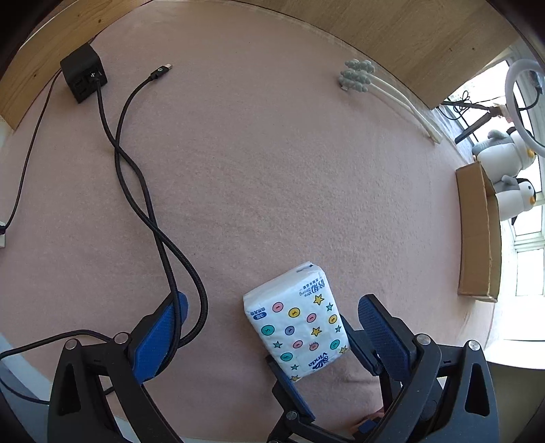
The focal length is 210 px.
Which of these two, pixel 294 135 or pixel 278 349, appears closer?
pixel 278 349

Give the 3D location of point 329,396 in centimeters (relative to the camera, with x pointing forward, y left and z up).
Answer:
(13.0, -4.6, -13.6)

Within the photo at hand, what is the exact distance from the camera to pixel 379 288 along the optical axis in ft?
0.52

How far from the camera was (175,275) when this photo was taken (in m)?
0.11

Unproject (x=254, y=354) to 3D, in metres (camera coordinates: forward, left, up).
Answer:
(0.119, 0.012, -0.079)

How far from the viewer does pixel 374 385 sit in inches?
5.71

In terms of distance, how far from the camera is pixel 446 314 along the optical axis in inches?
7.87

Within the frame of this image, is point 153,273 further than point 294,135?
No

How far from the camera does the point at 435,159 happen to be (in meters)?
0.24

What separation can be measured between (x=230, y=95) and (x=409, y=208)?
204 millimetres

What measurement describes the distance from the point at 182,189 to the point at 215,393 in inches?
5.34

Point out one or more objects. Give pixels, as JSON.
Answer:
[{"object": "black cable", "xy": [146, 192]}, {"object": "black charger cube", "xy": [83, 73]}, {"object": "cardboard box", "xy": [477, 232]}]

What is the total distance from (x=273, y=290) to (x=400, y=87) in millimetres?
384

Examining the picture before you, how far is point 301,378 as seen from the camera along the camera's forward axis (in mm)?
125

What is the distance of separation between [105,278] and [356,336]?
16.9cm

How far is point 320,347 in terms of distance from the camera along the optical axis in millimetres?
113

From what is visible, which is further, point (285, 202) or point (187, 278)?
point (285, 202)

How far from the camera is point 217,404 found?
0.341ft
